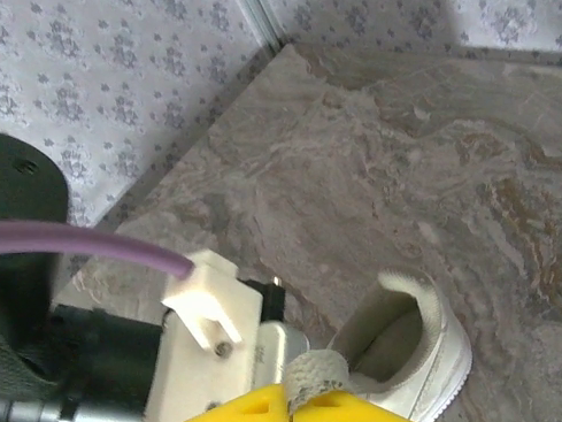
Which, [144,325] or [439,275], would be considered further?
[439,275]

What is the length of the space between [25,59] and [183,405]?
1.991ft

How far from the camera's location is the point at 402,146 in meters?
0.541

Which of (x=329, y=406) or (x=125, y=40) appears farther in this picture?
(x=125, y=40)

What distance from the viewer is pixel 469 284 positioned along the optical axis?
1.315 feet

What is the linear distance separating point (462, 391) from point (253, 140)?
1.495 ft

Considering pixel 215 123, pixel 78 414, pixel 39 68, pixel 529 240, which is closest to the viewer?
pixel 78 414

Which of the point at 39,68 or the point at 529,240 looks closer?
the point at 529,240

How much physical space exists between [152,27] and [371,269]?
515 mm

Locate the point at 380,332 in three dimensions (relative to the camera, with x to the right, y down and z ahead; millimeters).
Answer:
(80, 97, 352)

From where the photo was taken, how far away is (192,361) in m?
0.157

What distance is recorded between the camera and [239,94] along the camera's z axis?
854 millimetres

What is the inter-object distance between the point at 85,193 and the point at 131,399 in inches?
23.25

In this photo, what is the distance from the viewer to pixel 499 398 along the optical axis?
33.5 centimetres

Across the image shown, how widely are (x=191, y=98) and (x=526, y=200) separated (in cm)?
56.5

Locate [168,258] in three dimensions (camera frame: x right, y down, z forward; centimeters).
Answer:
(-3.5, 1.5, 13.9)

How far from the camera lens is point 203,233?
0.601m

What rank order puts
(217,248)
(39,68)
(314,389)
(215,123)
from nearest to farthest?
1. (314,389)
2. (217,248)
3. (39,68)
4. (215,123)

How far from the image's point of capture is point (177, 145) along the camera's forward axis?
797 mm

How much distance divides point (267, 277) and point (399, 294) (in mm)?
216

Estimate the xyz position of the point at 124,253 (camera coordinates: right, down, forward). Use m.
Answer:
(-0.045, 0.012, 0.129)

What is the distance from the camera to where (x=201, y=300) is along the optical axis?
143 millimetres

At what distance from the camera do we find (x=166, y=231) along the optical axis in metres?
0.639
